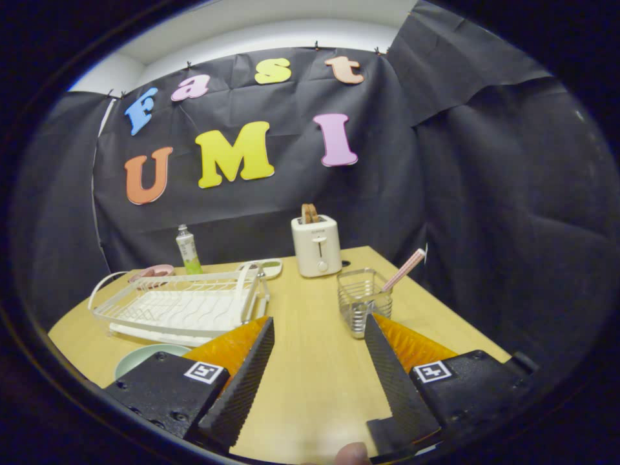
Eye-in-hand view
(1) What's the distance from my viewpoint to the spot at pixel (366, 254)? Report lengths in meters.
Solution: 0.742 m
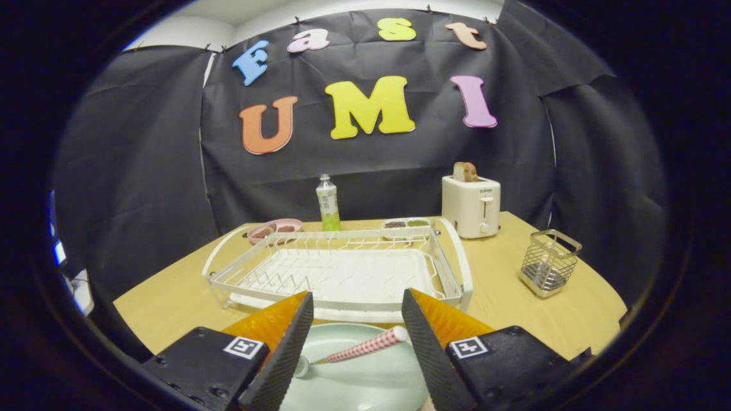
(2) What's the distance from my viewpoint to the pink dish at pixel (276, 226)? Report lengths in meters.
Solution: 0.743 m
